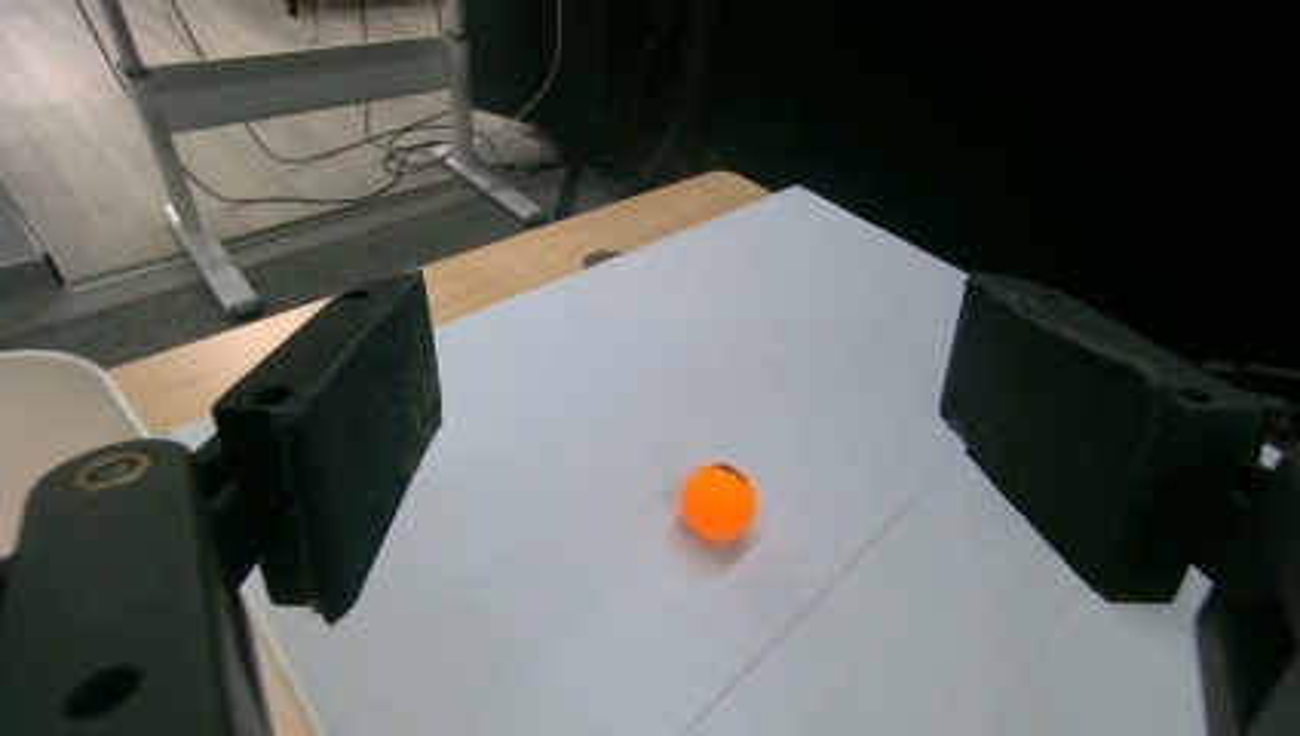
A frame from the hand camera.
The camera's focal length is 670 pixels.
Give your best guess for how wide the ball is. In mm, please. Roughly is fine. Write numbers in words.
thirty-eight millimetres

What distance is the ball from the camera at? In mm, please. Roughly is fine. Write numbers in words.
three hundred thirty-seven millimetres

